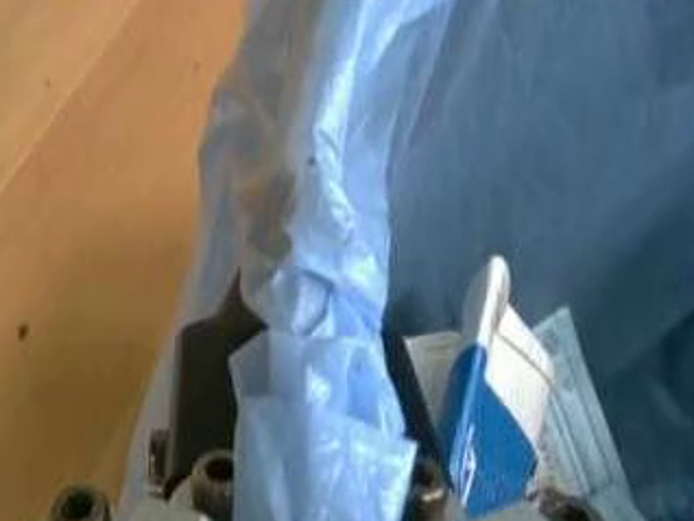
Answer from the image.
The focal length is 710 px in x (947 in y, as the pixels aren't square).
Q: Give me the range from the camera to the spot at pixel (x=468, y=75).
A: It's 19.5 cm away.
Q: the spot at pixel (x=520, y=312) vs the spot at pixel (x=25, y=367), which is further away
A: It would be the spot at pixel (x=25, y=367).
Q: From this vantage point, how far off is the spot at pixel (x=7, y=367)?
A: Depth: 40.3 cm.
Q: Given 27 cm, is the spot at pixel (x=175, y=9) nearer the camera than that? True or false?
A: false
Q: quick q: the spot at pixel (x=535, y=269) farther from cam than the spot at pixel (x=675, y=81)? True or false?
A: true
